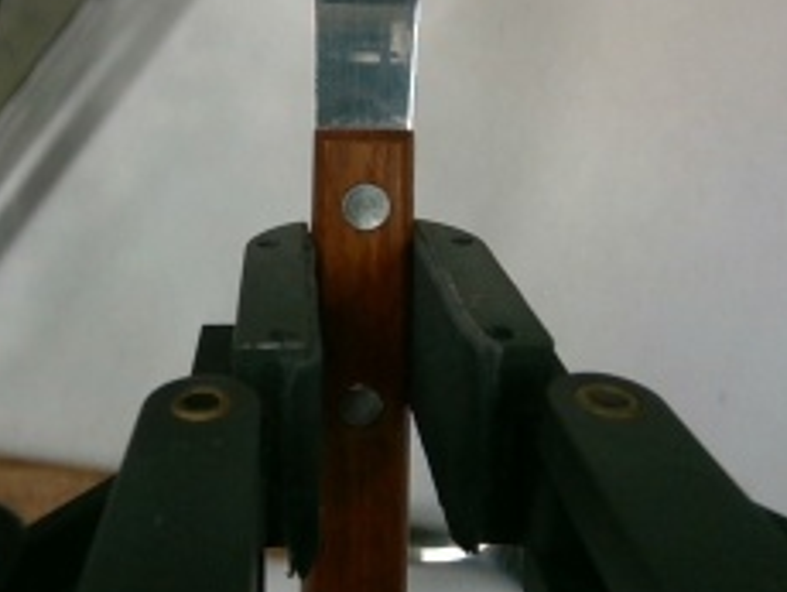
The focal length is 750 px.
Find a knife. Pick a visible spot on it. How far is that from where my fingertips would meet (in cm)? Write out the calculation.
Where the fingertips would meet: pixel (360, 282), depth ≈ 11.4 cm
Knife: pixel (343, 169), depth ≈ 9.1 cm
Forward = object depth - fingertip depth = 9.1 - 11.4 = -2.3 cm
Right of the fingertips ≈ -0.4 cm
Down from the fingertips ≈ -1.5 cm
Distance = sqrt(forward^2 + right^2 + down^2) = sqrt((-2.3)^2 + (-0.4)^2 + (-1.5)^2) = 2.8 cm
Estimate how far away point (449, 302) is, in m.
0.081
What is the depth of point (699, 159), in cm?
18.8
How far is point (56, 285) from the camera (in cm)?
18.4
